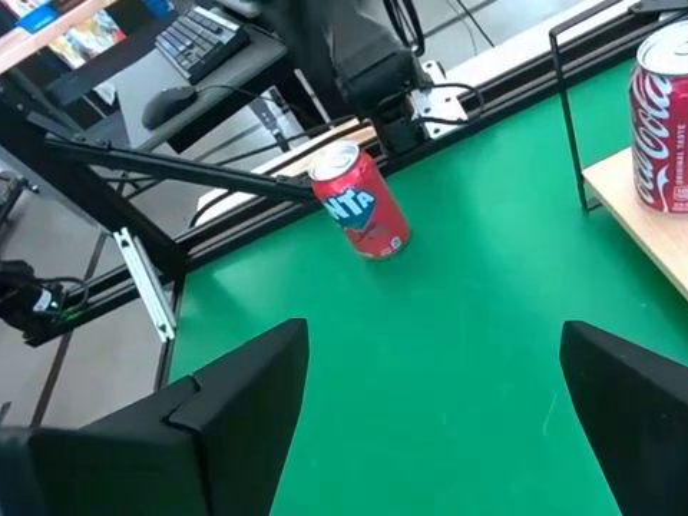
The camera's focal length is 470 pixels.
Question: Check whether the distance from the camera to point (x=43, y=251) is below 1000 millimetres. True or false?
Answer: false

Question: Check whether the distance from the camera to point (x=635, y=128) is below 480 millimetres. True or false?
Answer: true

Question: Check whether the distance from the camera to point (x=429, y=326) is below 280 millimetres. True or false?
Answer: false

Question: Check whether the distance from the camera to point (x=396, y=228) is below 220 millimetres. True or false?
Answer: false

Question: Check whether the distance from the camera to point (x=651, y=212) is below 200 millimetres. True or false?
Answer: false

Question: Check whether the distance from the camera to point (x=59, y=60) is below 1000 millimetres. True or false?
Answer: false

